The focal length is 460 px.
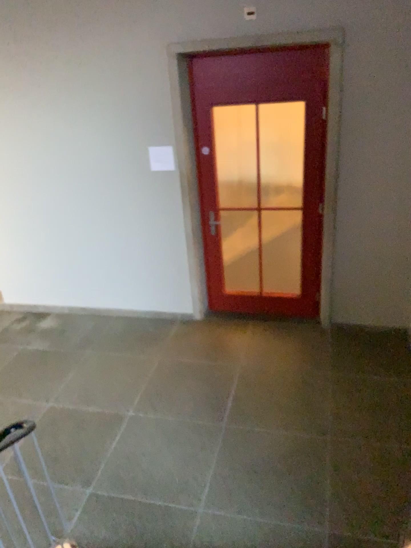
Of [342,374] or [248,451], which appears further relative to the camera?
[342,374]

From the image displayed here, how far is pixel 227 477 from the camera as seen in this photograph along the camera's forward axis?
292 cm

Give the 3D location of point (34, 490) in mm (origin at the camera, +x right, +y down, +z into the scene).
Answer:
(-983, 1283, 2668)

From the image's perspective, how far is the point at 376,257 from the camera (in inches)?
151

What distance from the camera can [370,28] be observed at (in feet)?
10.4

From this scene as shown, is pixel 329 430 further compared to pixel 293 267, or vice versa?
pixel 293 267

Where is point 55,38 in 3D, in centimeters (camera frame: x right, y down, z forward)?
(-119, -184, 370)

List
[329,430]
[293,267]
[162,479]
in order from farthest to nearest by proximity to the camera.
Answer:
[293,267] → [329,430] → [162,479]

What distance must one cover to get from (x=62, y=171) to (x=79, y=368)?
1786 mm

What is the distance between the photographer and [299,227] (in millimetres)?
4055

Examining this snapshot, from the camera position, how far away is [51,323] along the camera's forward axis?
15.6 ft

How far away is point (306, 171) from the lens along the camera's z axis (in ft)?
12.6

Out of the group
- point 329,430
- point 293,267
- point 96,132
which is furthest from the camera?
point 293,267

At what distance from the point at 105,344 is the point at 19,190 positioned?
1691 mm

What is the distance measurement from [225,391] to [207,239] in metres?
1.43

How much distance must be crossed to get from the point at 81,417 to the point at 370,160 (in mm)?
2947

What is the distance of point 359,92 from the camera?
3.35 m

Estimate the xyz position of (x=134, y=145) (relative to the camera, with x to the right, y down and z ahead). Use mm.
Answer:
(-596, -1046, 3949)

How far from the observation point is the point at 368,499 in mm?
2678

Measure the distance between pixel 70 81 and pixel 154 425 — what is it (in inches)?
112

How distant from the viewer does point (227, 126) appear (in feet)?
12.6

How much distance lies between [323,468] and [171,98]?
115 inches

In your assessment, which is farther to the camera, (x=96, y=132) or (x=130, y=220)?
(x=130, y=220)
